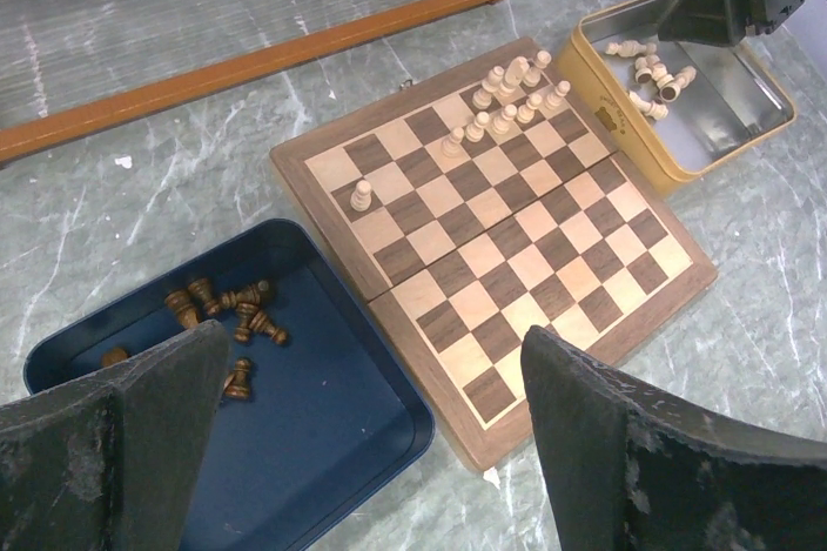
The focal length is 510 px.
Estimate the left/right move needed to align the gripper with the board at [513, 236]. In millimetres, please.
Right: 103 millimetres.
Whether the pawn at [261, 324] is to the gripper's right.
No.
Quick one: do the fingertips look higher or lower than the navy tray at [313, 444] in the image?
Higher.
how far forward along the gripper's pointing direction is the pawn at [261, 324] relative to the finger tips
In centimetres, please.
11.7 centimetres.
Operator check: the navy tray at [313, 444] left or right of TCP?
Left.
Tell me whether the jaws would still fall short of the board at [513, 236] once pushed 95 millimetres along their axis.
Yes.
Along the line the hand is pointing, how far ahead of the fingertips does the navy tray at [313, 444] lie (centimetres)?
4.8 centimetres.
